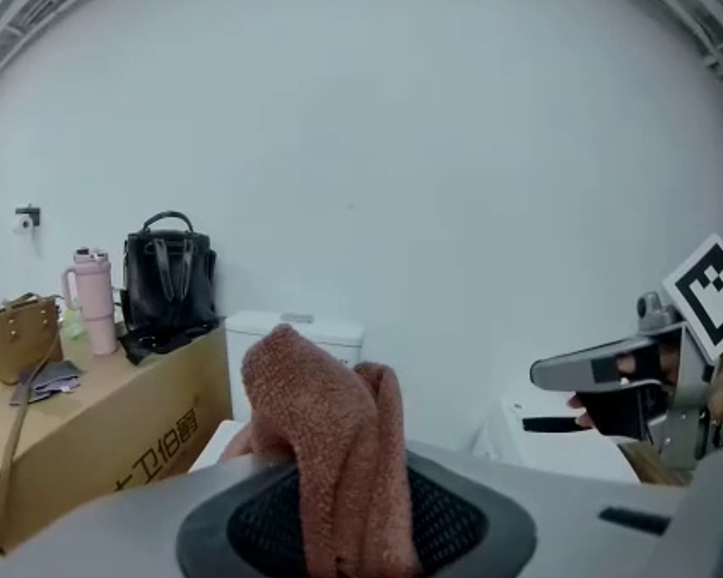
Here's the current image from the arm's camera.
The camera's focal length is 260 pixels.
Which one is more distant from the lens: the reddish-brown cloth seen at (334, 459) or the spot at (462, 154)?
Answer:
That's the spot at (462, 154).
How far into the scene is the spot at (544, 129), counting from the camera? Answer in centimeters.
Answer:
Estimated at 68.8 cm.
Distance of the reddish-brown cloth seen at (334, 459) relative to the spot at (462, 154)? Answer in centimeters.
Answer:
Roughly 85.8 cm.
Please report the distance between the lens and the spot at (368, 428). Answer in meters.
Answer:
0.080 m.
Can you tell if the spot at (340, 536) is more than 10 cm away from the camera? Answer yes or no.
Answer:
no
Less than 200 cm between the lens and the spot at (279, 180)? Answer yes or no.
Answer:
yes
